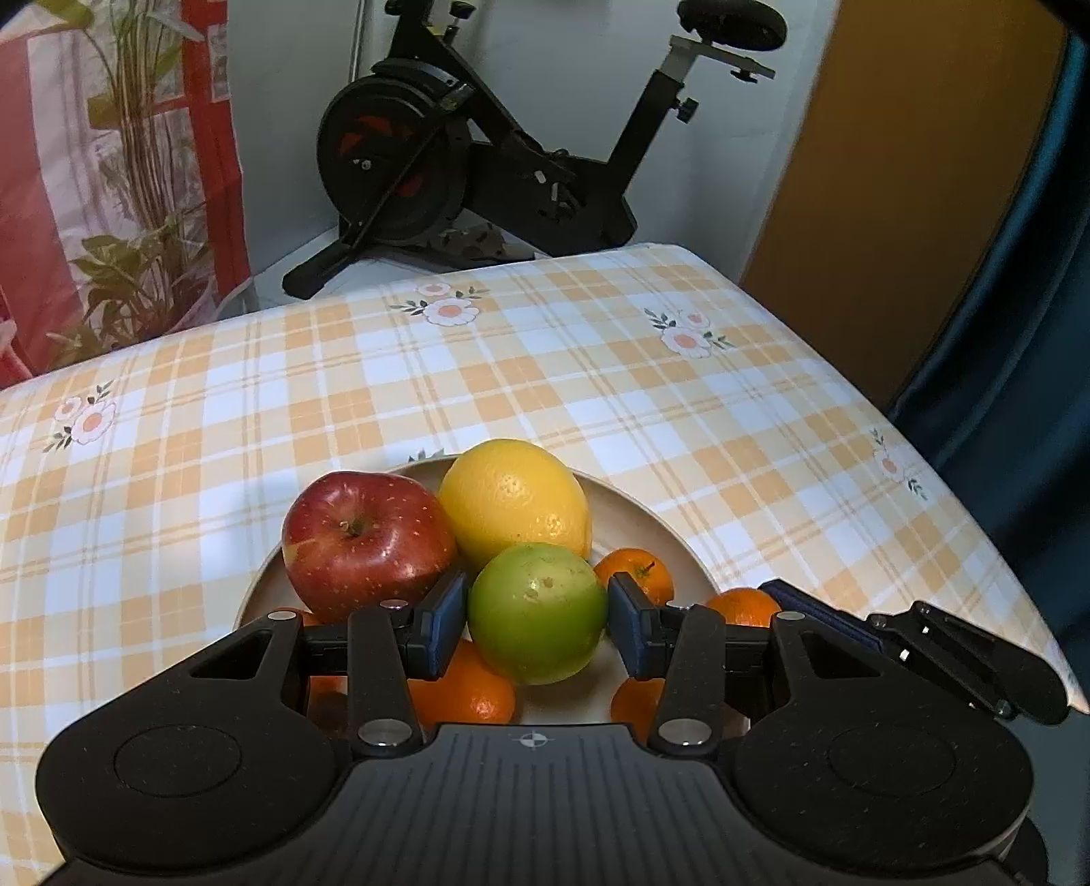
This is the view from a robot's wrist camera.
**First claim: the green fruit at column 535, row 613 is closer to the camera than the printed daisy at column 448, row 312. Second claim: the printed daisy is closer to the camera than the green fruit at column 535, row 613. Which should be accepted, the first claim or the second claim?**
The first claim

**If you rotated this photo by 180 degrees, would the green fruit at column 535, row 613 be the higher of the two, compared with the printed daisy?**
Yes

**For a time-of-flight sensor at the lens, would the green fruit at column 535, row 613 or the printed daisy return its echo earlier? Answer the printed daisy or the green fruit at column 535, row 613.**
The green fruit

